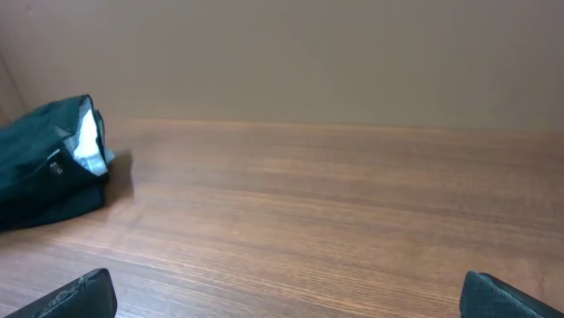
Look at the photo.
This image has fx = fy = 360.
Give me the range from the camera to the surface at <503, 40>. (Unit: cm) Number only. 48.3
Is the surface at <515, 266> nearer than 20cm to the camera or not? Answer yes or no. No
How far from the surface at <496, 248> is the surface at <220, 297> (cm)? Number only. 26.6
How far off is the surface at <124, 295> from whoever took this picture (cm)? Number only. 35.5
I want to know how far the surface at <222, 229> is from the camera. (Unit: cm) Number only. 42.4
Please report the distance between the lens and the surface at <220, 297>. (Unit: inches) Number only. 13.2
